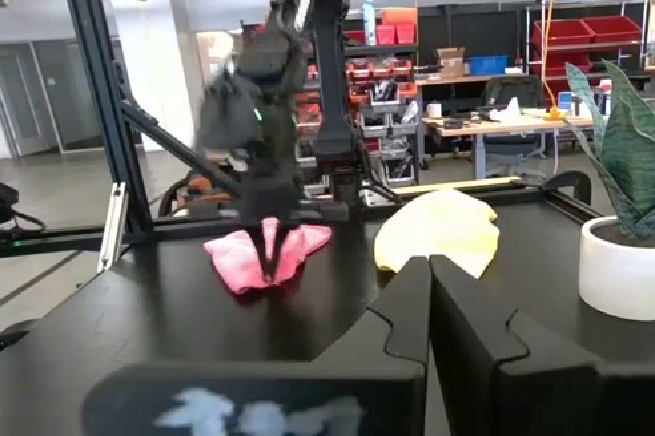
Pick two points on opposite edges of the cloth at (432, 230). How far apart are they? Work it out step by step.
True span ≈ 15.5 cm
Edges: (382, 227), (498, 235)
Apparent span = √((498 - 382)² + (235 - 227)²) = 116 px
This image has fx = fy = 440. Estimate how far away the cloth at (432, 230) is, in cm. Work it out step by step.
Distance from the camera = focal length · true span / apparent span = 440 · 15.5 / 116 = 58.8 cm
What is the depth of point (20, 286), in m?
2.340
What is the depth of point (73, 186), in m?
3.431
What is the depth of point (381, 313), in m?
0.073
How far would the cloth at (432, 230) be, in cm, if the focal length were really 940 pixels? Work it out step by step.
Distance from the camera = focal length · true span / apparent span = 940 · 15.5 / 116 = 125.6 cm
